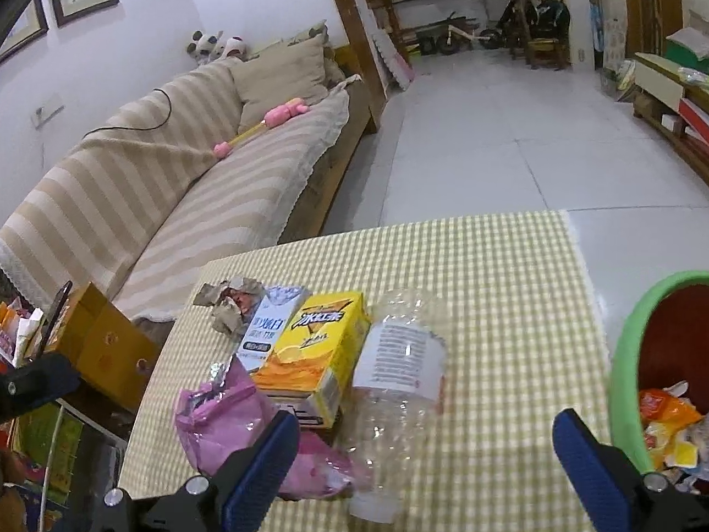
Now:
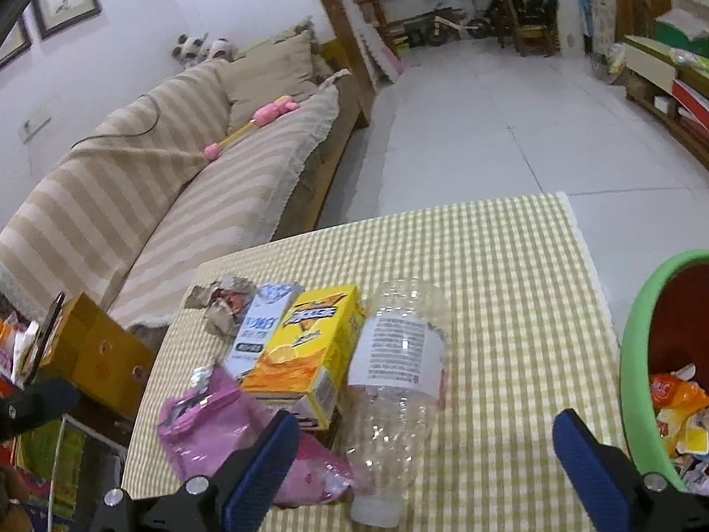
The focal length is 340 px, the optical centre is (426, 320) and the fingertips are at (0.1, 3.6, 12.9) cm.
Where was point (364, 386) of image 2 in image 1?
[368, 388]
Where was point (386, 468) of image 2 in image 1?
[384, 467]
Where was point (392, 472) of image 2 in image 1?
[390, 471]
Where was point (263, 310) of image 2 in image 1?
[271, 311]
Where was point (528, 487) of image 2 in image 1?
[520, 490]
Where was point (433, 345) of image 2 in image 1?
[434, 353]
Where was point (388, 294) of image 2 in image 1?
[393, 302]
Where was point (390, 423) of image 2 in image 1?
[391, 424]
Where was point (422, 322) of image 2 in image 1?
[424, 330]
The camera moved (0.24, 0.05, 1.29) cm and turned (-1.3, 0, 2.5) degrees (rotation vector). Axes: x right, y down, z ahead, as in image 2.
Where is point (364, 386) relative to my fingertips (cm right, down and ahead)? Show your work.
Match in image 1: (368, 388)
Lens distortion: small
Without the rotation = (368, 388) rotated by (1.3, 0, -2.5) degrees = (371, 382)
Shift in x = 371 − 364 = 7 px, too small to triangulate
Depth ≈ 20.8 cm
Right of the camera = (x − centre x) × depth ÷ focal length = (364 − 426) × 20.8 ÷ 340 = -3.8 cm
Down from the camera = (y − centre y) × depth ÷ focal length = (386 − 320) × 20.8 ÷ 340 = 4.0 cm
Offset = (right, down, depth) − fingertips = (-3.8, 4.0, 20.8) − (0.1, 3.6, 12.9) = (-3.9, 0.4, 7.9) cm
Would closing now pinch that exact spot? no
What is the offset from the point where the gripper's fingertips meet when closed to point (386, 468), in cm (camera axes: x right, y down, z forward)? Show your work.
Match in image 1: (384, 467)
Lens distortion: small
Without the rotation = (384, 467) rotated by (1.3, 0, -2.5) degrees = (391, 460)
Shift in y = 460 − 468 = -8 px, too small to triangulate
Depth ≈ 20.5 cm
Right of the camera ≈ -2.6 cm
Down from the camera ≈ 9.6 cm
Offset = (right, down, depth) − fingertips = (-2.6, 9.6, 20.5) − (0.1, 3.6, 12.9) = (-2.7, 6.0, 7.6) cm
Would closing now pinch that exact spot? no
